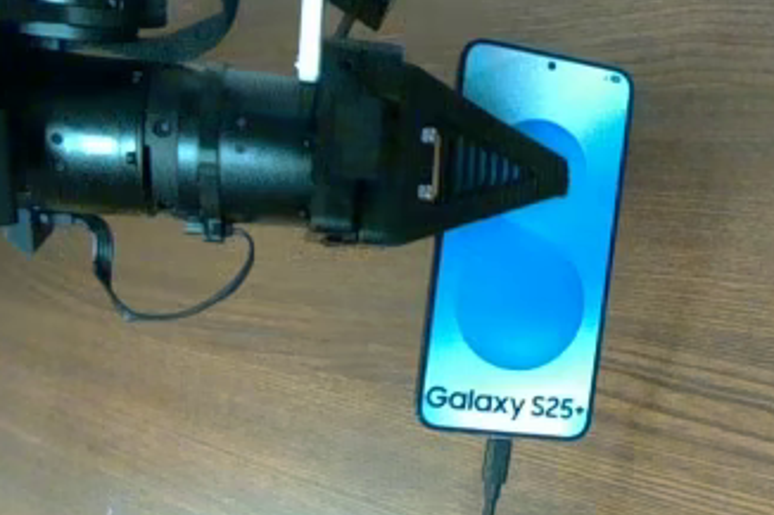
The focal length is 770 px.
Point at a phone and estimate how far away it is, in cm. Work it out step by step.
Location: (521, 262)
Opposite edges: (501, 434), (549, 55)
Size in pixels = √((549 - 501)² + (434 - 55)²) = 382 px
Real size ≈ 15.6 cm
Depth = focal length × real size / size in pixels = 770 × 15.6 / 382 = 31.4 cm
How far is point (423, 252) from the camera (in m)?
0.435
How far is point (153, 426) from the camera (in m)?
0.522
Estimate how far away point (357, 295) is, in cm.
45.3
